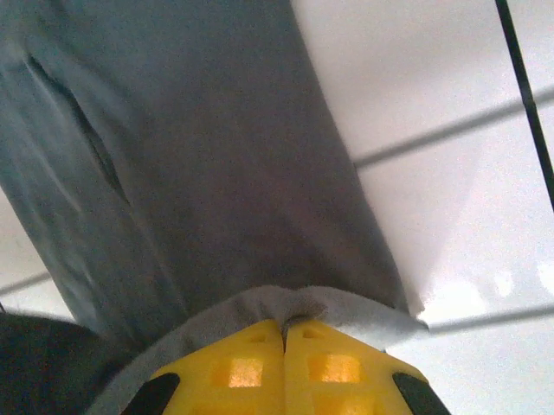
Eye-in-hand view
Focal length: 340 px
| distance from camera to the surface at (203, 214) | 20.7 cm |
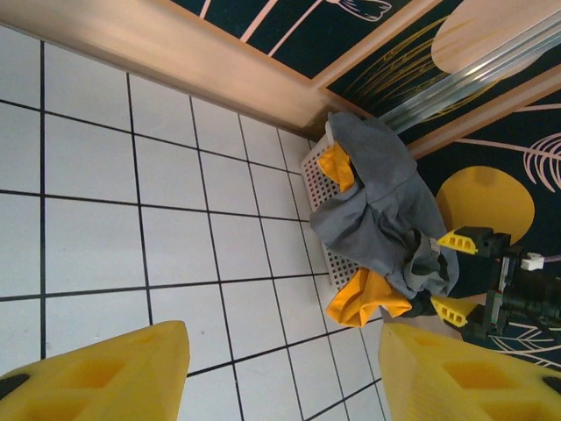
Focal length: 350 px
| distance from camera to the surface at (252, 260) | 51.0 cm |
